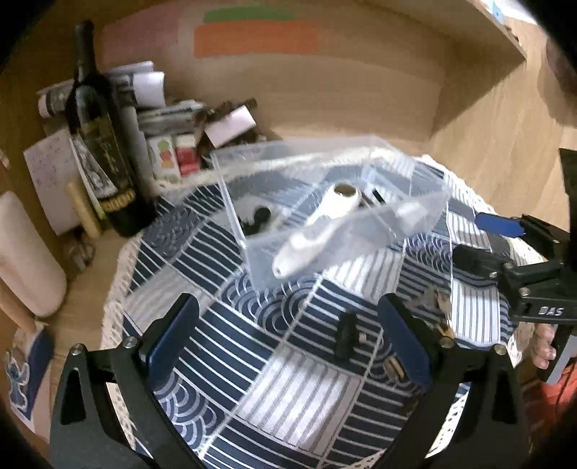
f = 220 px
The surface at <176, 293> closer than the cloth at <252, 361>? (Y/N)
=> N
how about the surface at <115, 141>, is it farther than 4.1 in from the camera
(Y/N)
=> Y
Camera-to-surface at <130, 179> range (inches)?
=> approximately 8.2 in
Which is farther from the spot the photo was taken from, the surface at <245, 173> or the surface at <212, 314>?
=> the surface at <245, 173>
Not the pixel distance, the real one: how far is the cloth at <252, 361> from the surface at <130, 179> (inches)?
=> approximately 9.3 in
